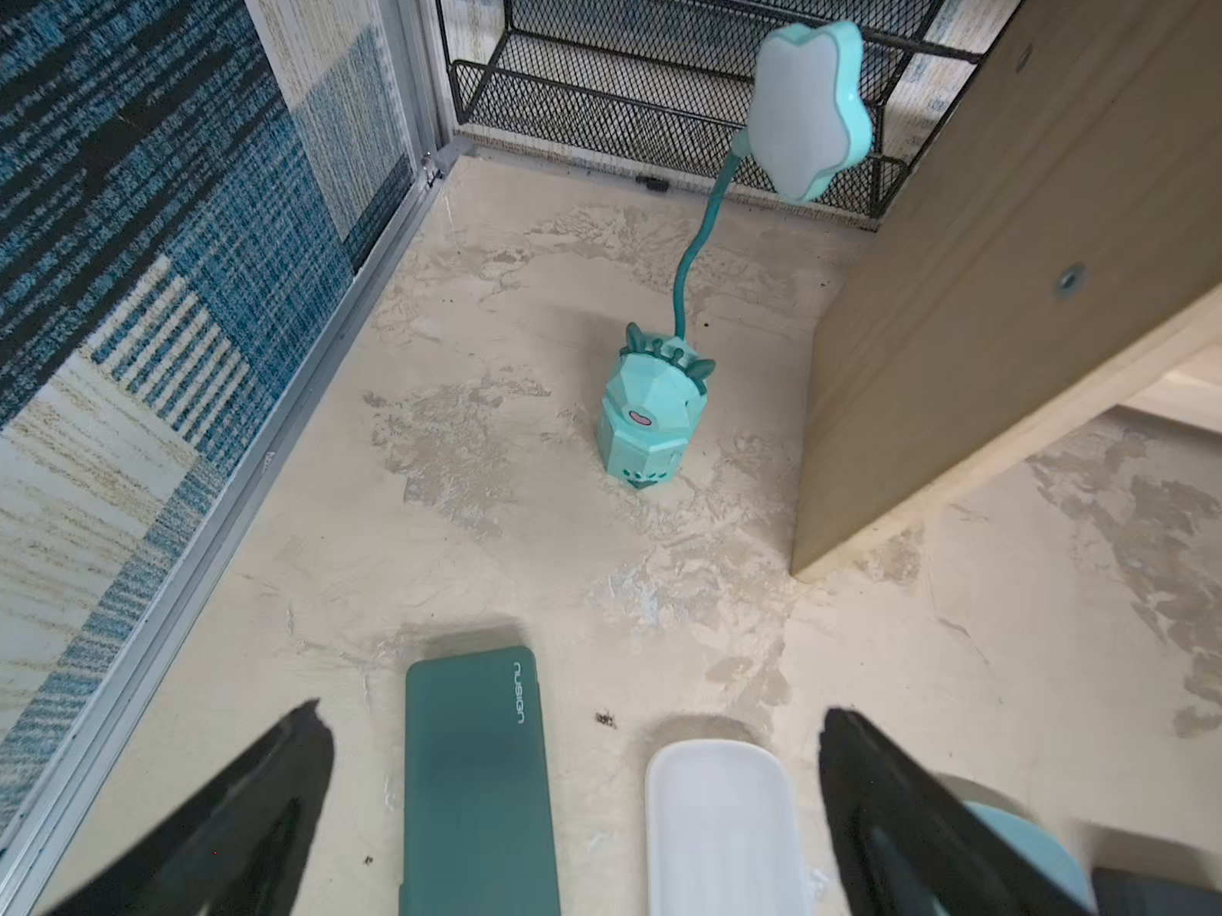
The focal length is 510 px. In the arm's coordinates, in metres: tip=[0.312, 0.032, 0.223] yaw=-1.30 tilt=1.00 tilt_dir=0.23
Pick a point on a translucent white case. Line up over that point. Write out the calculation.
Translucent white case: pixel (724, 823)
Spot straight below the gripper: (557, 756)
Error right in the picture ≈ 0.088 m
Error up in the picture ≈ -0.028 m
Picture right, in the arm's axes = (cos(yaw), sin(yaw)) = (cos(-1.30), sin(-1.30)) = (0.267, -0.964)
Picture up, in the arm's axes = (-sin(yaw), cos(yaw)) = (0.964, 0.267)
Move = error right × picture right + error up × picture up = 0.088 × (0.267, -0.964) + (-0.028) × (0.964, 0.267) = (-0.003, -0.092) m
Goal = tip + move = (0.312, 0.032) + (-0.003, -0.092) = (0.309, -0.060) m
Length of the move = √((-0.003)² + (-0.092)²) = 0.092 m
Lined up already (within 0.02 m)? 0.092 ≥ 0.02, so no
